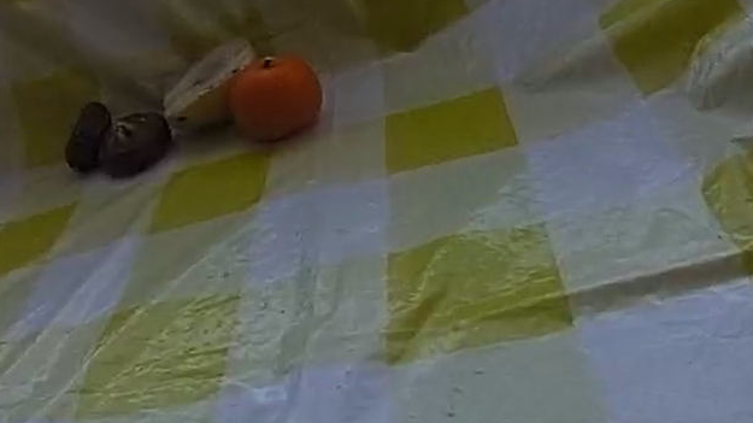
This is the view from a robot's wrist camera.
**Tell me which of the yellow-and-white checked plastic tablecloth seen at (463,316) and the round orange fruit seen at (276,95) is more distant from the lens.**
The round orange fruit.

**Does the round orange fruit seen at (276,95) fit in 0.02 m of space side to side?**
No.

